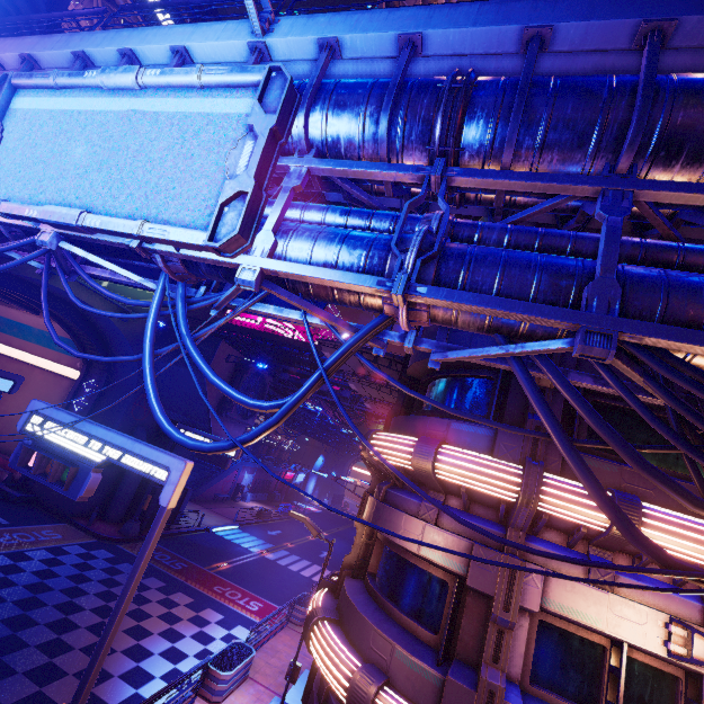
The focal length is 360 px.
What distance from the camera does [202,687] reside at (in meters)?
11.8

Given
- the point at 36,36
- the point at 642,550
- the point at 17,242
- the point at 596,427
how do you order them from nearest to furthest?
the point at 642,550
the point at 596,427
the point at 17,242
the point at 36,36

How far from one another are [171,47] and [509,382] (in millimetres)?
10471

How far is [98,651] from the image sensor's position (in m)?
7.02

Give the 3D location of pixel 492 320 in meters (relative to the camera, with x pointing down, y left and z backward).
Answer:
(-0.47, -2.09, -5.34)

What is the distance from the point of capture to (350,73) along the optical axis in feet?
22.9

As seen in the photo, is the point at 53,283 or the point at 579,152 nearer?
the point at 579,152

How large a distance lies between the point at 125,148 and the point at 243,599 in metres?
21.9

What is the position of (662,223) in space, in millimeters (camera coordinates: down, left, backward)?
(-1967, -4769, -5501)

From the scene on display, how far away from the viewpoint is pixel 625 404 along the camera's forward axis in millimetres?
8126

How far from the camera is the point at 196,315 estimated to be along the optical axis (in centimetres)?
2881

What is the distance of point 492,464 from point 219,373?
21509 millimetres

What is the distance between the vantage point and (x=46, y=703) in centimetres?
992

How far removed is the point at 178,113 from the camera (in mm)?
6190

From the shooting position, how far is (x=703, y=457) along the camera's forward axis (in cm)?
408

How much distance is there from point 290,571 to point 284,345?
23.1 meters

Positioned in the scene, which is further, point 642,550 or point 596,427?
point 596,427

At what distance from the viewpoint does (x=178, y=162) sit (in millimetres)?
5948

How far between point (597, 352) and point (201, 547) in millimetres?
28507

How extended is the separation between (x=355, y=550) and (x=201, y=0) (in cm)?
1494

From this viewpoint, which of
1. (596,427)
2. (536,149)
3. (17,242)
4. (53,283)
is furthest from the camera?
(53,283)

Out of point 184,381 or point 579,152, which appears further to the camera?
point 184,381

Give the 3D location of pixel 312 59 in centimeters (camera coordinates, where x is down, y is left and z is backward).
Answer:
(-560, 75, -689)
